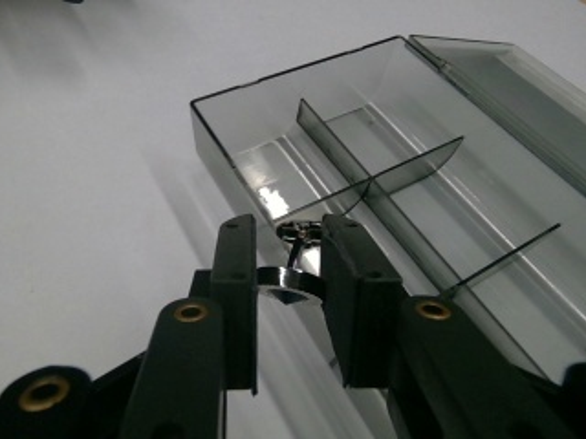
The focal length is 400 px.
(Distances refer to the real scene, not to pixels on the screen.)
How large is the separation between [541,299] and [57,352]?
21.1 cm

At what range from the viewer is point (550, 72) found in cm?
28.8

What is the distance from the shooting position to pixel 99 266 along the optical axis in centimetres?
17.2

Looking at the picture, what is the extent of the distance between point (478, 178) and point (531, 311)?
0.074m

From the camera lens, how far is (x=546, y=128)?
0.258 metres

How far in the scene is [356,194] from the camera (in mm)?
189

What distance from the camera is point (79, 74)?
0.237 m

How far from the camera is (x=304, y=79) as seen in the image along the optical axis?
0.199 metres

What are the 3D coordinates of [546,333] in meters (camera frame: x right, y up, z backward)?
(0.109, -0.049, -0.182)

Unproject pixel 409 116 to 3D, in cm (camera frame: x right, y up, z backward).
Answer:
(6.8, 6.1, -24.3)

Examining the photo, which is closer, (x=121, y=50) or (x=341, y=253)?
(x=341, y=253)

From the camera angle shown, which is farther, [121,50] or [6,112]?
[121,50]

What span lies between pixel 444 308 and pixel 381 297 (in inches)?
0.41

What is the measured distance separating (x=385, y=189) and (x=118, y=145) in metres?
0.144

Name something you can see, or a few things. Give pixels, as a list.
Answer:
- clear box [418,172]

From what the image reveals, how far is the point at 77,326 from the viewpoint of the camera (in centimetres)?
15.7

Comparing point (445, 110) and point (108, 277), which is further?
point (445, 110)

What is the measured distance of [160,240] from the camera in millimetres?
183
